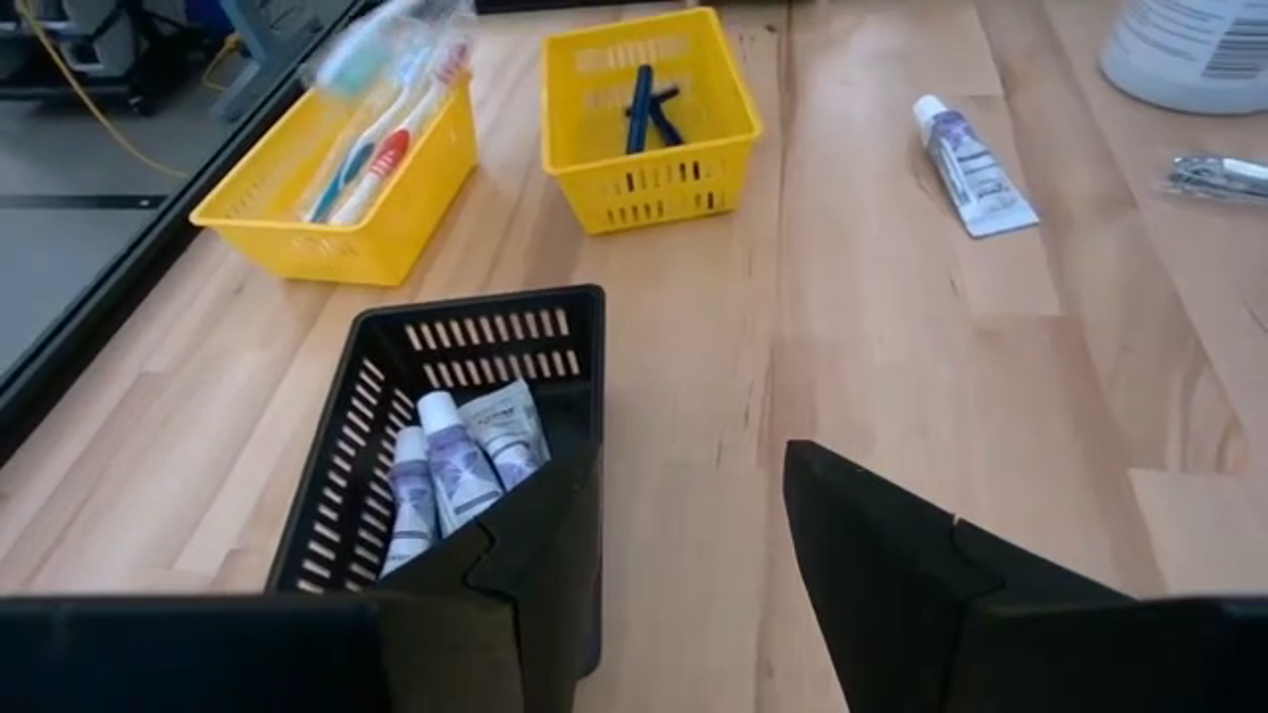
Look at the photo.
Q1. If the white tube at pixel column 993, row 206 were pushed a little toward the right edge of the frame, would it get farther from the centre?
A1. yes

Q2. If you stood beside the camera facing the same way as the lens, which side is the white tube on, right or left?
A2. right

